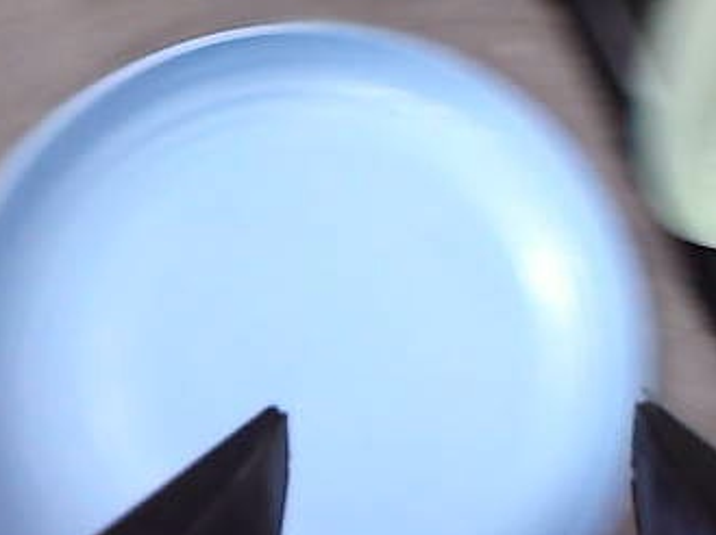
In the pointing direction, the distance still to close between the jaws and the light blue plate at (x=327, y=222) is 7.1 inches.
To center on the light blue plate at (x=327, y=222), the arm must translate left.
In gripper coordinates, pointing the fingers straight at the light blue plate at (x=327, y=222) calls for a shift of 1.7 inches left and 1.8 inches down.
